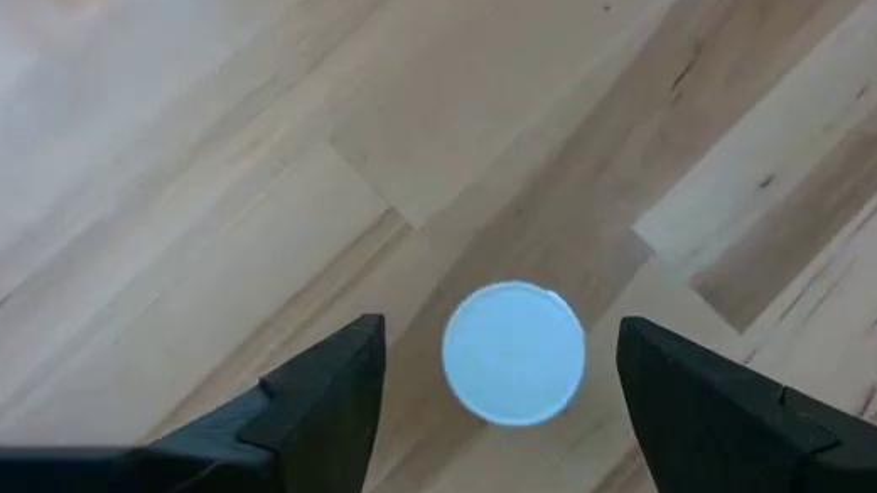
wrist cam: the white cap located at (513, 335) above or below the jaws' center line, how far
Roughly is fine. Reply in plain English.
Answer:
You need 6 mm up.
